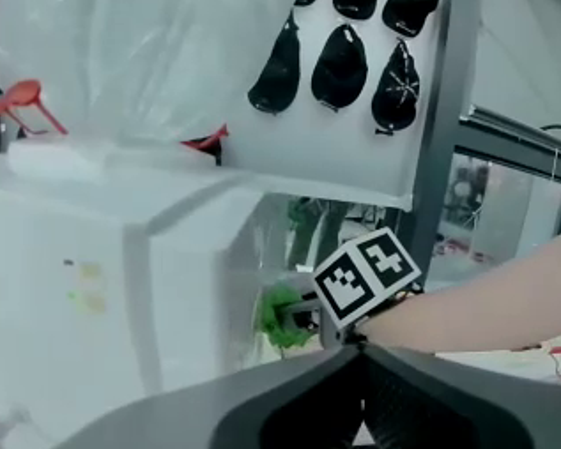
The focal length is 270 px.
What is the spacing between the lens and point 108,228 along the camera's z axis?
0.09 m

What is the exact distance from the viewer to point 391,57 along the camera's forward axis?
635mm

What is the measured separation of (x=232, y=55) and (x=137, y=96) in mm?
76

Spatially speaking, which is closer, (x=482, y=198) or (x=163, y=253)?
(x=163, y=253)

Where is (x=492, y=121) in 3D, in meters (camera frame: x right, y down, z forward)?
(0.601, -0.310, 0.581)

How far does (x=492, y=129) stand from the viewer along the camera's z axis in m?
0.59

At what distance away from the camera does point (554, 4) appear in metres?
0.46

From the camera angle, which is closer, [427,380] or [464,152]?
[427,380]

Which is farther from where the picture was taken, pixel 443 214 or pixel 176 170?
pixel 443 214

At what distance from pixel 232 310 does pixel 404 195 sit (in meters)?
0.73

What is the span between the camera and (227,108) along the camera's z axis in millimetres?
242

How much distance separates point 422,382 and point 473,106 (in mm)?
806

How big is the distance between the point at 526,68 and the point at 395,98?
20.17 inches

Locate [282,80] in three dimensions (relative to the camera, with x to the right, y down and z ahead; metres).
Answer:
(-0.009, -0.357, 0.624)

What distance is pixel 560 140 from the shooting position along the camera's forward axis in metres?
0.56

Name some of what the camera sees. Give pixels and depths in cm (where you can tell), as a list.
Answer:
- dispenser (59, 292)
- cloth (278, 315): 36.8 cm

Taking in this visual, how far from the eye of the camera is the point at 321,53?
0.63 meters

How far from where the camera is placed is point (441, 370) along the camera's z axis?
0.07 meters
